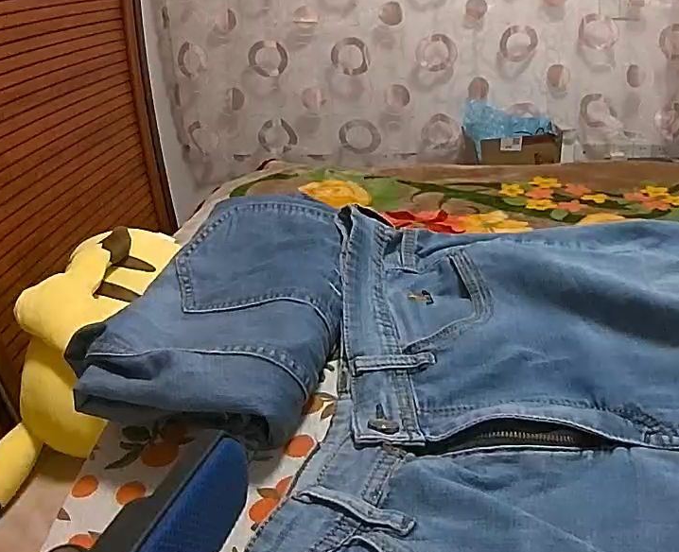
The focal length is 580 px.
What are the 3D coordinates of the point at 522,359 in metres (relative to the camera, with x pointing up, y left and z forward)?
(-0.055, -0.118, 0.364)

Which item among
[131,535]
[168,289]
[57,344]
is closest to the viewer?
[131,535]

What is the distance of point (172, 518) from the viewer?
0.089 m

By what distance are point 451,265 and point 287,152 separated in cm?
192.7

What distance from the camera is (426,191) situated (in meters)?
1.433

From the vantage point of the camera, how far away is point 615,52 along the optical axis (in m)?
1.961

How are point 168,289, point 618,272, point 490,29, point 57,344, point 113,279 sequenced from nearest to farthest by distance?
point 618,272 < point 168,289 < point 57,344 < point 113,279 < point 490,29

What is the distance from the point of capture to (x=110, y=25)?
3.790ft

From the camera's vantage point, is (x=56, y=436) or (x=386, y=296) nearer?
(x=386, y=296)

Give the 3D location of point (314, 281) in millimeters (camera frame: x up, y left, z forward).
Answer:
(-4, 18, 426)

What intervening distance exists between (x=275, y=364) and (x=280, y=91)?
2.030 m

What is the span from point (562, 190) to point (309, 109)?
1.163 meters

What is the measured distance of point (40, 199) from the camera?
3.133 feet

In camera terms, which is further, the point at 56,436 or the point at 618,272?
the point at 56,436

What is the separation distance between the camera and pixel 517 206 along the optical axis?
131.0cm

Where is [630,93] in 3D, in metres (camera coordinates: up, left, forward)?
(0.737, -1.112, 2.013)

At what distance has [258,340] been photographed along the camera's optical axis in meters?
0.355

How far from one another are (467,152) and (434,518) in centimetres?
202.3

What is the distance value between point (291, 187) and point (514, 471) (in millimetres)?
1261

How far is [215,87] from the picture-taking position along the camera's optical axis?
2237 mm

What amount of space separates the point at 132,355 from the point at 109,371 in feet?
0.063

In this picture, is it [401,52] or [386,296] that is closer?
[386,296]

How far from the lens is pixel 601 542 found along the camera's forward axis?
0.227 metres
